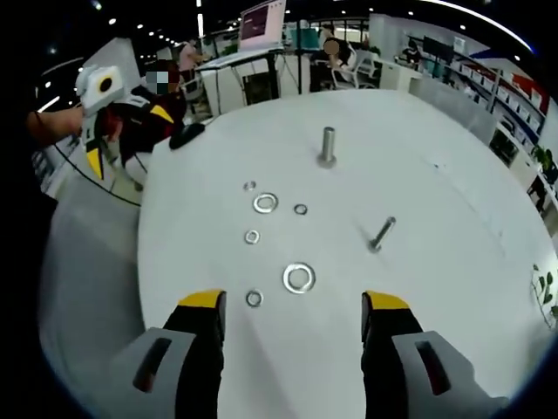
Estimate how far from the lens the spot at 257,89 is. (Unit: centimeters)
Roughly 187.6 centimeters.
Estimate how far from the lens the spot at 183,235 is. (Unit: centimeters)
Roughly 23.5 centimeters.
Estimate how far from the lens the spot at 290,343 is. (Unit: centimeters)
Roughly 15.1 centimeters.
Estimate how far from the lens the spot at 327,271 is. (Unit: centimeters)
Roughly 19.5 centimeters.
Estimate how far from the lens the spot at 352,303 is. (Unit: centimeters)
Roughly 17.1 centimeters.
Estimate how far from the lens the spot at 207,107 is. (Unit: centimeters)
Roughly 225.8 centimeters.
